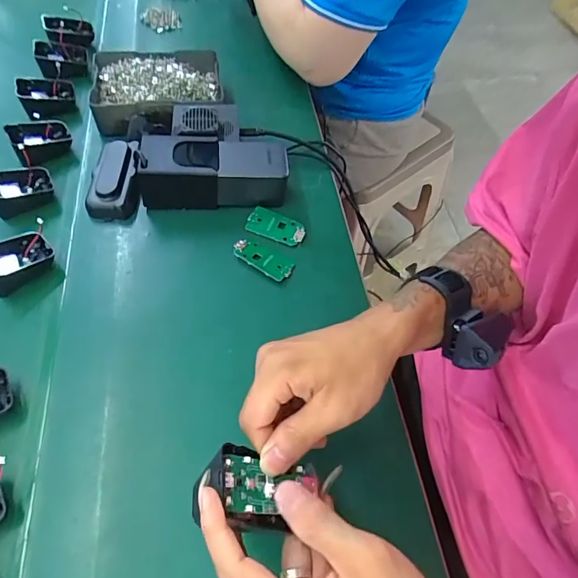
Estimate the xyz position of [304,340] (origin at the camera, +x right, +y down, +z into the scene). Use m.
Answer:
(0.010, 0.034, 0.292)

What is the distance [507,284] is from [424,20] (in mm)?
447

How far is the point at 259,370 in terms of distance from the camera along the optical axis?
282 millimetres

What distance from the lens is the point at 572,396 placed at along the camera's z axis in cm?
35.3

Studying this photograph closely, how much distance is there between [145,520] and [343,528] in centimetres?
16.1

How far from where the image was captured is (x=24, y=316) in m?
0.405

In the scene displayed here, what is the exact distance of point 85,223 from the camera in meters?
0.455

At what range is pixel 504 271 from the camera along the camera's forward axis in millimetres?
391

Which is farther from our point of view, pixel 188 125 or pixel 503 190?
pixel 188 125

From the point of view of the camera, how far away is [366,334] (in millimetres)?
299

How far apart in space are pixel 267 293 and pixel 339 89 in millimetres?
415

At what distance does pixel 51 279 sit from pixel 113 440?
17.8 centimetres

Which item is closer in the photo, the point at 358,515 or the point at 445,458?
the point at 445,458

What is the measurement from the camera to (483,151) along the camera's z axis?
65.83 inches

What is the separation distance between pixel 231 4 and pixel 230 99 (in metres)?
0.358

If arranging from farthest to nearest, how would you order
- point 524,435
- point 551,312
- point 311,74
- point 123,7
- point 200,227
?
point 123,7 > point 311,74 > point 200,227 > point 524,435 > point 551,312

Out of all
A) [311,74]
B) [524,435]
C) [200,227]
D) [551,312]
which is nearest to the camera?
[551,312]

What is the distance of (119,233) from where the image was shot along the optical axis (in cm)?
45.6

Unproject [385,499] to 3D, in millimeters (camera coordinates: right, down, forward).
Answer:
(107, 235, 501)

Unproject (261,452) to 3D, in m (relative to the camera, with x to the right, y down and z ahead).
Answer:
(-0.018, 0.102, 0.277)

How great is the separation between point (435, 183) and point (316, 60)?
0.546 metres

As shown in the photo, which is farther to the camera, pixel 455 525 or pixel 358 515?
pixel 358 515

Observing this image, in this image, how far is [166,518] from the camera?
0.320 m
